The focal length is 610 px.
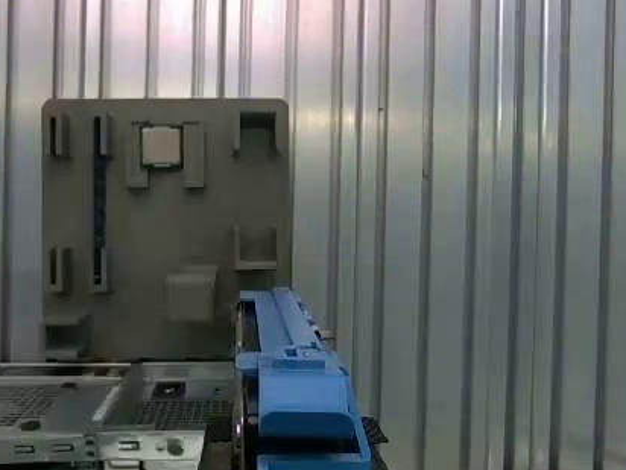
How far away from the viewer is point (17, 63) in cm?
48.6

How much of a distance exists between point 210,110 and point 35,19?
0.559 feet

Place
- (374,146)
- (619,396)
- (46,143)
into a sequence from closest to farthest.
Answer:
(46,143)
(374,146)
(619,396)

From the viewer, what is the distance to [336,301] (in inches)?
20.85

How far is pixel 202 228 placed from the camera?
1.649 feet

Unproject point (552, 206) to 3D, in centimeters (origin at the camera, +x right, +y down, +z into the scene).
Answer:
(20.8, -2.6, 55.0)

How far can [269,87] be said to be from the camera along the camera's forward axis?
51.4 cm

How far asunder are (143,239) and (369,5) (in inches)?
11.02

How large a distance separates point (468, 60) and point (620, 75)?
137 mm

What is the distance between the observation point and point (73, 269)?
0.490 m

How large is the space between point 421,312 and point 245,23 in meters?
0.293

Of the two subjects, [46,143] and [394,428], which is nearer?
[46,143]

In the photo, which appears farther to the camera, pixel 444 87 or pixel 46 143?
pixel 444 87

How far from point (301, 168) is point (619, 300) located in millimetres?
304

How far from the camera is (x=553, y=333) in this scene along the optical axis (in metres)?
0.555

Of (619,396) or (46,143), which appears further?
(619,396)

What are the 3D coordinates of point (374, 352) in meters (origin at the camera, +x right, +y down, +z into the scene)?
(0.052, 0.101, 0.537)

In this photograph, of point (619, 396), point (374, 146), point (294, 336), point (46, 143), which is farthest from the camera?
point (619, 396)

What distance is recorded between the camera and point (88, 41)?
1.614ft

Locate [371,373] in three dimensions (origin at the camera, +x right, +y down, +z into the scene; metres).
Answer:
(0.050, 0.119, 0.536)

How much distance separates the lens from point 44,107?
0.479m

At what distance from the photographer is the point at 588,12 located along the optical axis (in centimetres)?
54.8

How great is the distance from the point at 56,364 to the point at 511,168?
0.422m
